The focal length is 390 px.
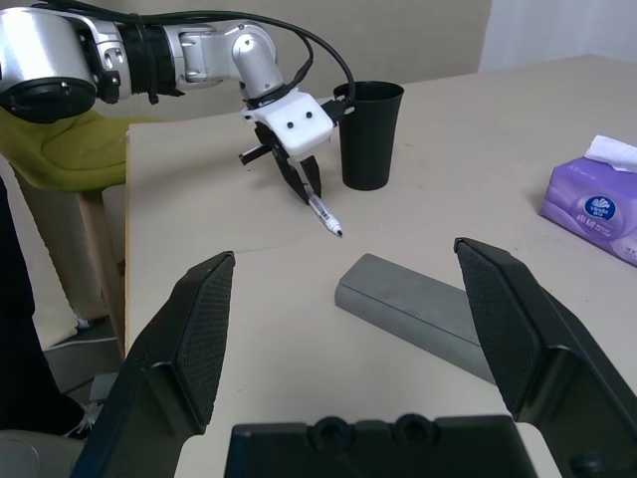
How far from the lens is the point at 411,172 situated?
53.7 cm

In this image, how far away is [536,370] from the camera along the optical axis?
8.1 cm

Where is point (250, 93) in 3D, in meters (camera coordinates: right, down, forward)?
(-0.063, -0.146, 0.393)

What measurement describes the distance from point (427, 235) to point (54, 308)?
126.0 cm

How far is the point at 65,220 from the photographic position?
0.995 m

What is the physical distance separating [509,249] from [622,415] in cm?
36.4

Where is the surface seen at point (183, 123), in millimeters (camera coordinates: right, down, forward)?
(-245, -216, 740)

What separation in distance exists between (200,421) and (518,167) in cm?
55.9

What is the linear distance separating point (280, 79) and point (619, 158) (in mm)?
347

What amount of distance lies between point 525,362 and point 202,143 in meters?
0.642

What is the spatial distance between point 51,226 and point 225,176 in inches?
28.90

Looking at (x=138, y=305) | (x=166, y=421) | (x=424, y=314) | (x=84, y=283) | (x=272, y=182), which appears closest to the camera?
(x=166, y=421)

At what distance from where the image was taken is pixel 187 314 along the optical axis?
0.300 ft

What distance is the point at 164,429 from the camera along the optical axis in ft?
0.271

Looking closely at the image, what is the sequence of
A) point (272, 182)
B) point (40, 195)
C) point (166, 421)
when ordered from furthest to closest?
point (40, 195)
point (272, 182)
point (166, 421)

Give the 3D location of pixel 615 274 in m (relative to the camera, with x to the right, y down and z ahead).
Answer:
(0.282, 0.034, 0.360)

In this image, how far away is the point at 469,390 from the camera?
275mm

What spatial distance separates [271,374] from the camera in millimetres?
295

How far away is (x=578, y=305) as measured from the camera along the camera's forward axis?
333mm

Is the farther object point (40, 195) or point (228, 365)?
point (40, 195)

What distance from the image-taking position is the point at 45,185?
842 mm

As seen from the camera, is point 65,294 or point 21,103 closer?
point 21,103

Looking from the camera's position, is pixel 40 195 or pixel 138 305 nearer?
pixel 138 305
